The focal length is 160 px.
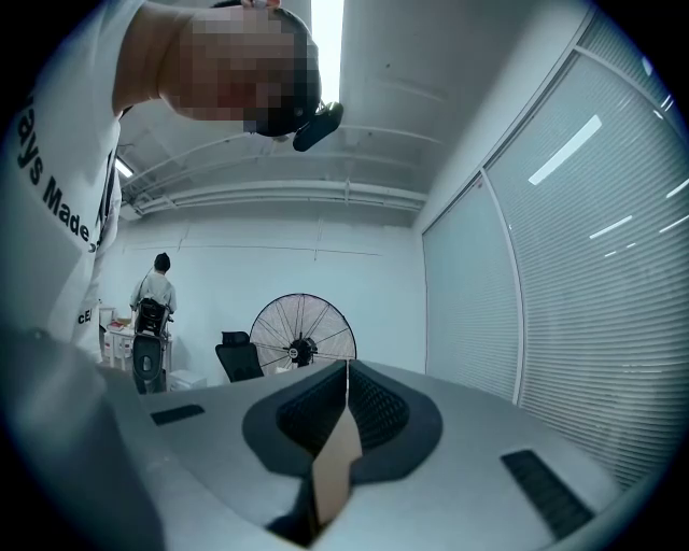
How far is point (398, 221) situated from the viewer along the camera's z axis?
244.3cm

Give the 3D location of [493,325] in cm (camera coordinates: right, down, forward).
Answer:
(99.9, 34.6, 85.3)

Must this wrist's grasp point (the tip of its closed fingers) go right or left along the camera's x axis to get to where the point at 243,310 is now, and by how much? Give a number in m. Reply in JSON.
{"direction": "left", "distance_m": 1.369}

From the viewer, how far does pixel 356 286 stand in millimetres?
2102

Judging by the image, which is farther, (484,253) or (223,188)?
(223,188)

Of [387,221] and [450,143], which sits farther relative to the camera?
[387,221]

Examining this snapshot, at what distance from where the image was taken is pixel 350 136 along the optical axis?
1885mm

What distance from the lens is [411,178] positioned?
2384mm

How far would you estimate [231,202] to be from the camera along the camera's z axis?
2009 millimetres

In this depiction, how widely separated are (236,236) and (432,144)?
313.6 cm

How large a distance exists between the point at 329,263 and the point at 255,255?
1.095 meters

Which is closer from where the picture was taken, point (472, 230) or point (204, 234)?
point (472, 230)

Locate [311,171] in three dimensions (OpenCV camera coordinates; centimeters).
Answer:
(-56.8, -170.6, 240.6)

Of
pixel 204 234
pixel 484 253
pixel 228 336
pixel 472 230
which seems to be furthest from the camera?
pixel 204 234

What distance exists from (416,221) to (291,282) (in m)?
1.988

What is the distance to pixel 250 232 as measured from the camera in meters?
2.270

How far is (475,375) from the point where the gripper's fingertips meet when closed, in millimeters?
1428

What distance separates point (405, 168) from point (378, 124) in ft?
2.718

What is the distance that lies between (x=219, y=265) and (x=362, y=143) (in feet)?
9.384

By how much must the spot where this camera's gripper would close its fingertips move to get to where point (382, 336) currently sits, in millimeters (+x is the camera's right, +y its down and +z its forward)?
(459, 710, 1807)

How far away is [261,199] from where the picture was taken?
6.585 feet

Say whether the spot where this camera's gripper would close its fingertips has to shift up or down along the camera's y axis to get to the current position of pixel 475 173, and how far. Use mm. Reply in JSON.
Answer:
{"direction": "up", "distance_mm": 899}

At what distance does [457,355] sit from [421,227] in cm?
162.0

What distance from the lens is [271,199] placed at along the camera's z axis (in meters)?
2.016

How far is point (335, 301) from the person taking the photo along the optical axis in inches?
80.20

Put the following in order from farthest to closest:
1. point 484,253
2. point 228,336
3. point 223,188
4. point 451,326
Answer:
1. point 223,188
2. point 228,336
3. point 451,326
4. point 484,253

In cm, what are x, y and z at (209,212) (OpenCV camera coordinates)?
(-251.3, -114.4, 237.5)
